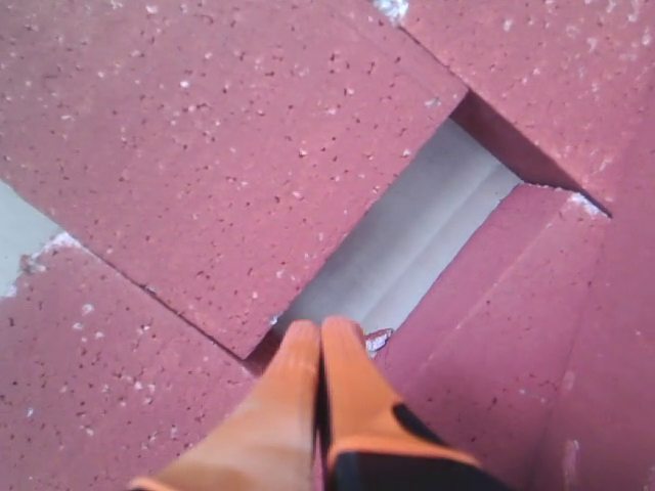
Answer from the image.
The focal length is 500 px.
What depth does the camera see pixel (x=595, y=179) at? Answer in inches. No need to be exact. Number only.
7

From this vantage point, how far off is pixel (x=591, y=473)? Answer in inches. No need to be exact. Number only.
6

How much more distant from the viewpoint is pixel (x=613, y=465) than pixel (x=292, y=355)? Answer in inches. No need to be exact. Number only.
2

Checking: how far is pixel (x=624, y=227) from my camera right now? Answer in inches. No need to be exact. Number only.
7

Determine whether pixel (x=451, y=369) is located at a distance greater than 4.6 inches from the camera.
Yes.

